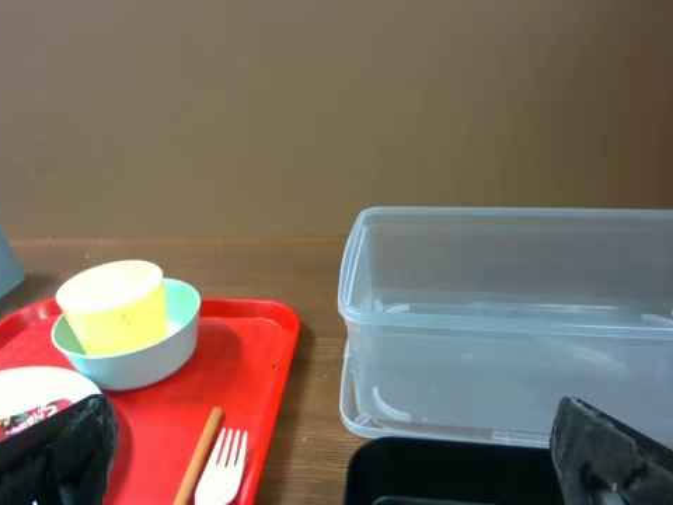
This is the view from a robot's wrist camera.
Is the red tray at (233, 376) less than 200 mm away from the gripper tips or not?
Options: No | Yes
No
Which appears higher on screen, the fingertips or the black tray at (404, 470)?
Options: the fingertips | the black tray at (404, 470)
the fingertips
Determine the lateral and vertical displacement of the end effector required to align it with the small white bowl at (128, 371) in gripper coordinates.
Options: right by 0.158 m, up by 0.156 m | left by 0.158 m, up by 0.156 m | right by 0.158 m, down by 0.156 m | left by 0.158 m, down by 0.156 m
left by 0.158 m, down by 0.156 m
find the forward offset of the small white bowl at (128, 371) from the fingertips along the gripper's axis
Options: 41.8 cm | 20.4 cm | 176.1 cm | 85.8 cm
20.4 cm
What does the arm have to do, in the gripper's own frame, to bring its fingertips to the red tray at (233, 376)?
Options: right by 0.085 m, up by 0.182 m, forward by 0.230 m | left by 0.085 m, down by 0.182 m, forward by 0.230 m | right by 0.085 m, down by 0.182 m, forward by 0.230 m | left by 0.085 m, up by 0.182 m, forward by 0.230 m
left by 0.085 m, down by 0.182 m, forward by 0.230 m
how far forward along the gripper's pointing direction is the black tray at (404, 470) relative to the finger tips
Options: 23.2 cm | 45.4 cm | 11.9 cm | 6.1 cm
11.9 cm
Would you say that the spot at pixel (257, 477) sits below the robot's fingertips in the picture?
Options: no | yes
yes
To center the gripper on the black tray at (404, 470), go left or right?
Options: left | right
right
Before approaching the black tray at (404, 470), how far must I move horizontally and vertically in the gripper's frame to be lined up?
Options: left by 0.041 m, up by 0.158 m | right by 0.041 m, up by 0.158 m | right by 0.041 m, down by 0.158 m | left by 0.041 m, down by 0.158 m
right by 0.041 m, down by 0.158 m
